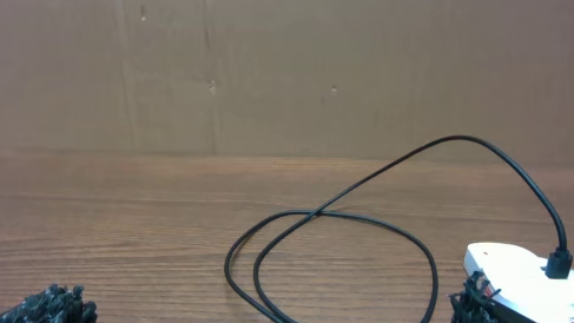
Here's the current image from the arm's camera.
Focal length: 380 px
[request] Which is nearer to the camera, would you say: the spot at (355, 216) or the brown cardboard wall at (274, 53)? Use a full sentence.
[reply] Comparing the spot at (355, 216) with the brown cardboard wall at (274, 53), the nearer to the camera is the spot at (355, 216).
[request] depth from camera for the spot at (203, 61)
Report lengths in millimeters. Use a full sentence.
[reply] The z-distance from the camera to the spot at (203, 61) is 597 millimeters.
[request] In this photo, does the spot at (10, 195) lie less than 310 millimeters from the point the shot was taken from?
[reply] no
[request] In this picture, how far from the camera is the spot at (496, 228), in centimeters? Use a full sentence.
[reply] Seen from the camera, the spot at (496, 228) lies at a depth of 45.4 centimeters.
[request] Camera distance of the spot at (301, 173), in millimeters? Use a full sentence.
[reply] The z-distance from the camera to the spot at (301, 173) is 581 millimeters.
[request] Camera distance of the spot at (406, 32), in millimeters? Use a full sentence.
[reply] The estimated depth of the spot at (406, 32) from the camera is 555 millimeters.
